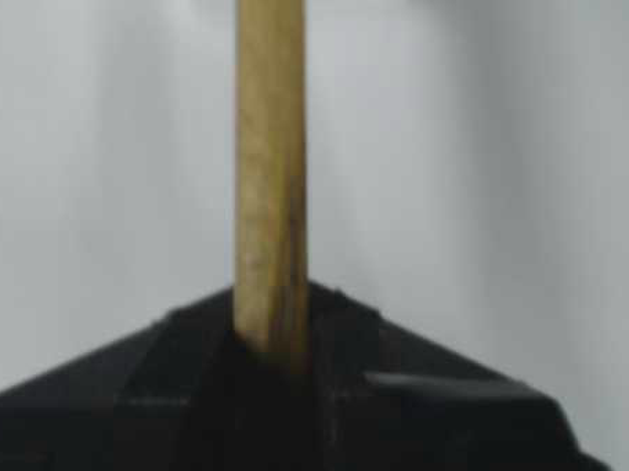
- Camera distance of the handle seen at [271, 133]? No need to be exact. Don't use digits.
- thirteen centimetres
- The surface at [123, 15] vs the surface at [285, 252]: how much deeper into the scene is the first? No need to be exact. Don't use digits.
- thirteen centimetres
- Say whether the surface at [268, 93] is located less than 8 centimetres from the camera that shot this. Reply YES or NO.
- NO
